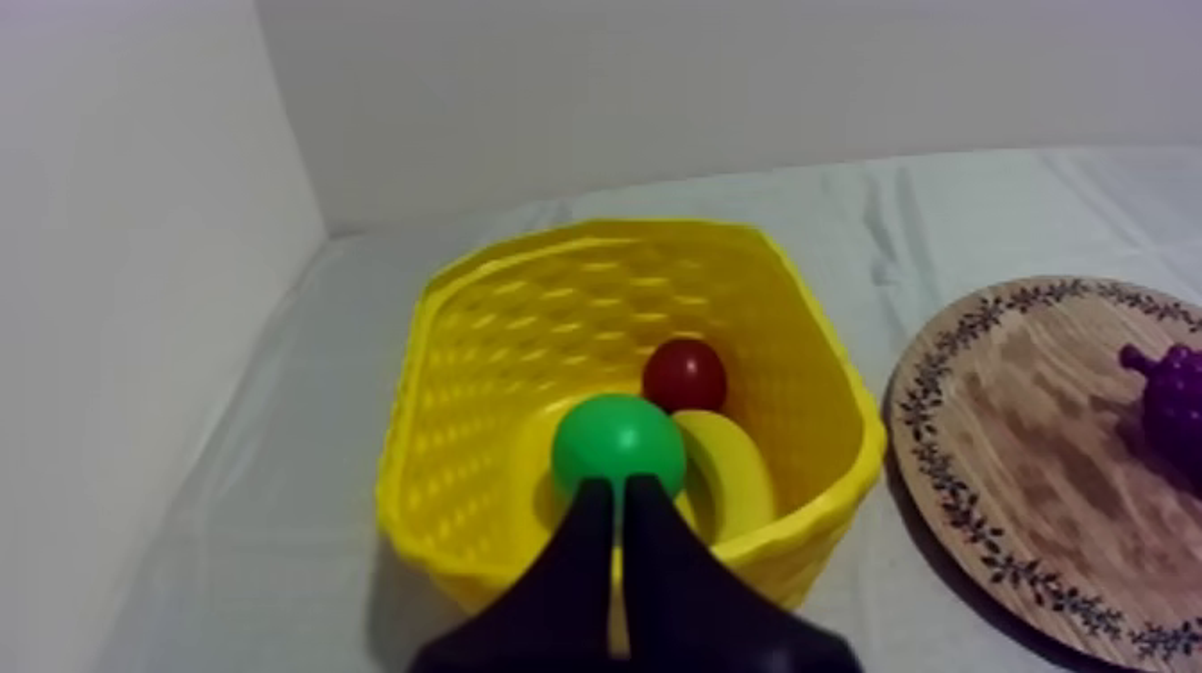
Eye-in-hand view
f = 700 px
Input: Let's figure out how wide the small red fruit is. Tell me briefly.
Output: The small red fruit: about 0.048 metres.
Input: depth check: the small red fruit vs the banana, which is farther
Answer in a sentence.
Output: It would be the small red fruit.
